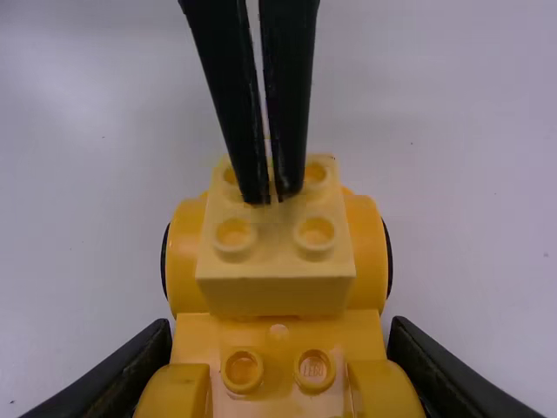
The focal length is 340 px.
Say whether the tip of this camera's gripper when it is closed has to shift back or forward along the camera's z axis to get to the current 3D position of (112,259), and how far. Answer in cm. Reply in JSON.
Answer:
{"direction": "forward", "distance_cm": 2.1}

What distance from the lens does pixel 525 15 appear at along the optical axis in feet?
0.680

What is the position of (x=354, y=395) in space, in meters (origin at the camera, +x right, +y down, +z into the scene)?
(0.015, 0.036, 0.066)

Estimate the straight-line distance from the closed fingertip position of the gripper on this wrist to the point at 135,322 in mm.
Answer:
45

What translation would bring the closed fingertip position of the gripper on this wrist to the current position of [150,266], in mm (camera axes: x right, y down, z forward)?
(-44, -17, 19)

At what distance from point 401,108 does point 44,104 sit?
0.561 ft

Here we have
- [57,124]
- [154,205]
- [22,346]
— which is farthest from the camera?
[57,124]

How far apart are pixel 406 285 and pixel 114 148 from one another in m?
0.128

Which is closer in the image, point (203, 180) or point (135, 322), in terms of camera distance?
point (135, 322)

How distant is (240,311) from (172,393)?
0.020 metres

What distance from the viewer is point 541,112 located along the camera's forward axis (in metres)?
0.156

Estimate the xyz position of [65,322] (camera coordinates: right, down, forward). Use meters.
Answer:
(-0.065, 0.034, 0.103)

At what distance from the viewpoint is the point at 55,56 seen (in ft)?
0.618

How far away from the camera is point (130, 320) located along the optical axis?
104 millimetres

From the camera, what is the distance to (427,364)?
6.7 cm

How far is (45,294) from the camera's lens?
109mm

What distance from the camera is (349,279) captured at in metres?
0.065

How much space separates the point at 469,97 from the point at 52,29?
24.0 cm

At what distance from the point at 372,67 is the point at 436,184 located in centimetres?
8.0

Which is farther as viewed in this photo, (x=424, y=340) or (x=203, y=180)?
(x=203, y=180)

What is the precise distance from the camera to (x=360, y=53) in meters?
0.186

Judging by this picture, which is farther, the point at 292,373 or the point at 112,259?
the point at 112,259

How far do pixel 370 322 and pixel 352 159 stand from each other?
0.079 meters

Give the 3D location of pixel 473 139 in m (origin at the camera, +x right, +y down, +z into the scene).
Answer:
(0.084, -0.032, 0.147)

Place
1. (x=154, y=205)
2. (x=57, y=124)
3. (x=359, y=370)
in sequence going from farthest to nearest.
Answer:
(x=57, y=124) > (x=154, y=205) > (x=359, y=370)

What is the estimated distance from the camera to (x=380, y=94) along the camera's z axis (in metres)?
0.165

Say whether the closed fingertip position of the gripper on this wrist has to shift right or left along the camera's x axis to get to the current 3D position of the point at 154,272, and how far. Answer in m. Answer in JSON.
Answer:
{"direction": "left", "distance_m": 0.042}
